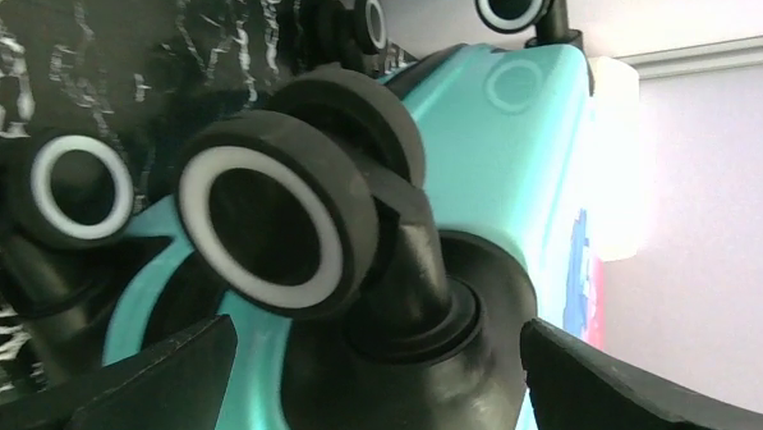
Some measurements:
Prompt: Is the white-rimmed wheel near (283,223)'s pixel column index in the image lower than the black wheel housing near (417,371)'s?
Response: Yes.

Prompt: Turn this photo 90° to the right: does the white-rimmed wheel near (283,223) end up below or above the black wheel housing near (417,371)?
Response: Above.

